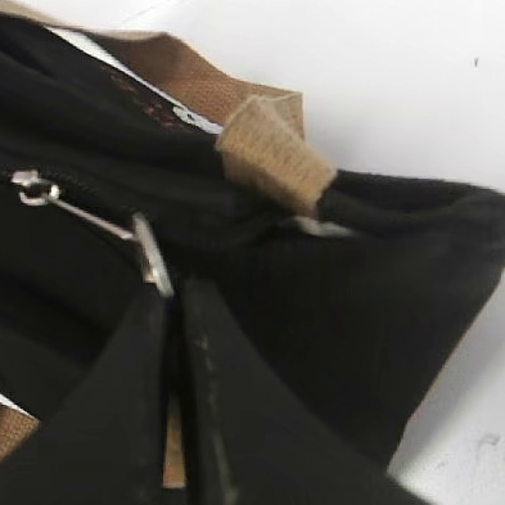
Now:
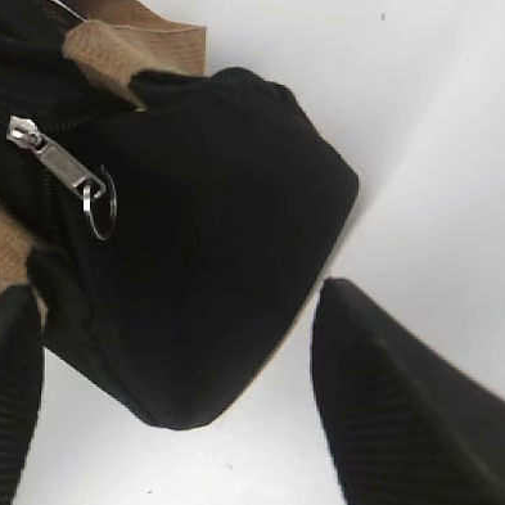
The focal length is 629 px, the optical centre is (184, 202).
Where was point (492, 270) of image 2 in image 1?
out of view
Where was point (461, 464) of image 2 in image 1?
on the gripper
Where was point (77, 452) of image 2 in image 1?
out of view
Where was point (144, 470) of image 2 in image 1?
out of view
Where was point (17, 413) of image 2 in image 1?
on the gripper
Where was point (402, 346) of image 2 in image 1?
on the gripper
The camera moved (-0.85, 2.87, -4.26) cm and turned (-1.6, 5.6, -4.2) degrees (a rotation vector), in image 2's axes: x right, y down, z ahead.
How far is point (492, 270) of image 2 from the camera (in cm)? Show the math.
Match in image 1: out of view, so can't triangulate
Depth by eye ≈ 31.3 cm
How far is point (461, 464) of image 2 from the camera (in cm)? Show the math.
Match in image 1: it moves with the camera, so can't triangulate
Depth by eye ≈ 6.5 cm
